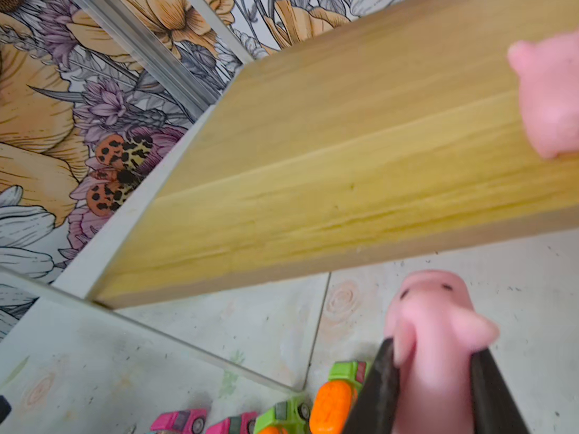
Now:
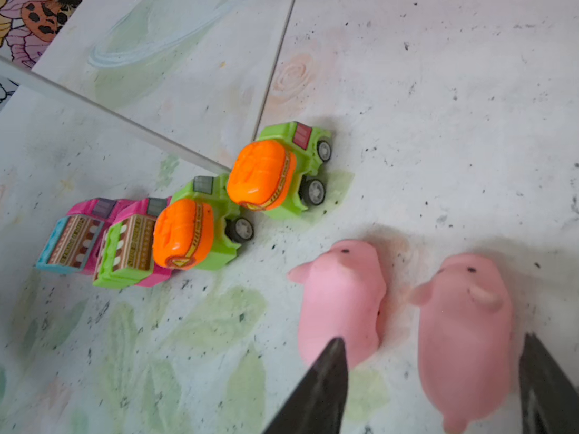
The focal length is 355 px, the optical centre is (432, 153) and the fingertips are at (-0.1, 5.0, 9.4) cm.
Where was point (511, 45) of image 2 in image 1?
[506, 303]
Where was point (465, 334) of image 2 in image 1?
out of view
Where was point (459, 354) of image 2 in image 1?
out of view
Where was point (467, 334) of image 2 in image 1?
out of view
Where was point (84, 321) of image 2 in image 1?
out of view
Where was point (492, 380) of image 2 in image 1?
out of view
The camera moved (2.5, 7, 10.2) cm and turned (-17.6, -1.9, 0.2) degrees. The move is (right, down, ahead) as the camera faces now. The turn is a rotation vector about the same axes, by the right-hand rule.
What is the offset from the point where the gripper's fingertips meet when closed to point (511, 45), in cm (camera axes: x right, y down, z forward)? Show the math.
Match in image 1: (506, 303)
Lens distortion: small, but non-square pixels can throw off triangulation
Depth by eye ~ 17.6 cm
Right of the camera ~ 3.9 cm
Down from the camera ~ -5.0 cm
From the fingertips = (right, down, depth) - fingertips = (3.9, -5.0, 17.6) - (-0.1, 5.0, 9.4) = (4.0, -10.0, 8.2) cm
Between the fingers? no
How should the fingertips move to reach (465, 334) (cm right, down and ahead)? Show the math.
Match in image 1: out of view, so can't triangulate
Depth by eye ~ 10.6 cm
Right of the camera ~ 1.0 cm
Down from the camera ~ 5.0 cm
From the fingertips = (right, down, depth) - fingertips = (1.0, 5.0, 10.6) - (-0.1, 5.0, 9.4) = (1.1, 0.0, 1.2) cm
Between the fingers? maybe
